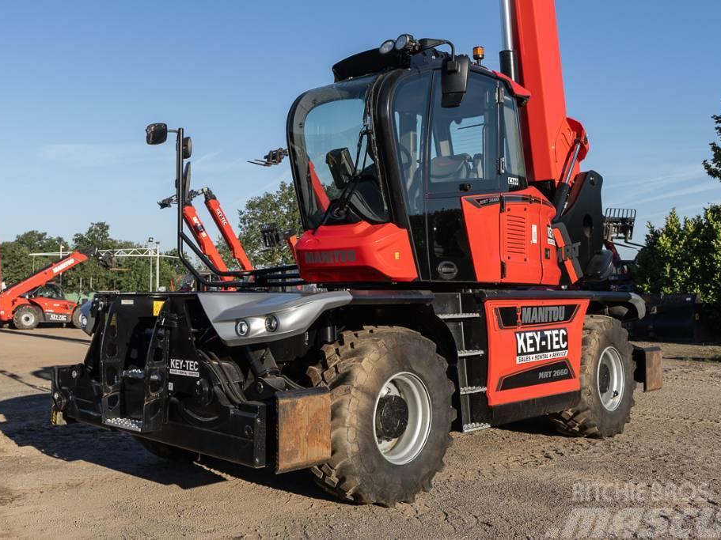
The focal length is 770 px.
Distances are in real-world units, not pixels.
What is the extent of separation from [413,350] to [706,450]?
312cm

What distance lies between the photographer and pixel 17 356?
55.5 feet

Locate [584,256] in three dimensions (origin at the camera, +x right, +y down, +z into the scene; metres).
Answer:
(2.21, -0.13, 7.58)

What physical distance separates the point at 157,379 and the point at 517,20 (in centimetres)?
522

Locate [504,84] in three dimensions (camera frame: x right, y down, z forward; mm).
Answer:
(1237, -1597, 6603)

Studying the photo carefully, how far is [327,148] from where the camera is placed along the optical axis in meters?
6.36

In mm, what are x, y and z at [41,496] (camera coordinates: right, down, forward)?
(-2223, 1583, 5356)

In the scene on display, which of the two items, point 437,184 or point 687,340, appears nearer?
point 437,184

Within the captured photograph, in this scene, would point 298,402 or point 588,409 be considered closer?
point 298,402

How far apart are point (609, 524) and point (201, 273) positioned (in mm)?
4371

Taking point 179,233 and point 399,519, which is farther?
point 179,233

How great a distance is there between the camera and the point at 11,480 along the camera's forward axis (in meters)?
5.80

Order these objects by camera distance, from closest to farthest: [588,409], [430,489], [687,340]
[430,489], [588,409], [687,340]

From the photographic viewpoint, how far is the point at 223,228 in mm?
20838

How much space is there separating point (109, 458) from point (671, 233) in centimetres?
1862

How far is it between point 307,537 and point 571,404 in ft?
10.9

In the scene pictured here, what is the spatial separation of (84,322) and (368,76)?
10.0ft

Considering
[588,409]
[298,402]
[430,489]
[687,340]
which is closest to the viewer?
[298,402]

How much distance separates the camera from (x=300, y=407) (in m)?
4.43

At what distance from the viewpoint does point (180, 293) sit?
16.6ft

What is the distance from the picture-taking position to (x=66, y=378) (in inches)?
228

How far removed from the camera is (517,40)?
25.6 feet

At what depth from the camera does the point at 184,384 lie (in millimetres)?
4908
